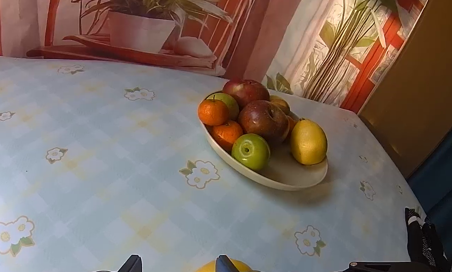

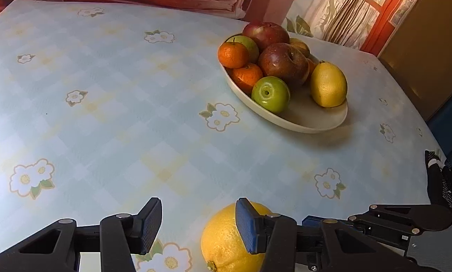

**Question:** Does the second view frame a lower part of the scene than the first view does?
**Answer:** yes

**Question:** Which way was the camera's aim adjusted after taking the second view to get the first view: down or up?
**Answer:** up

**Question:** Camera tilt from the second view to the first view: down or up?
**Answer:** up

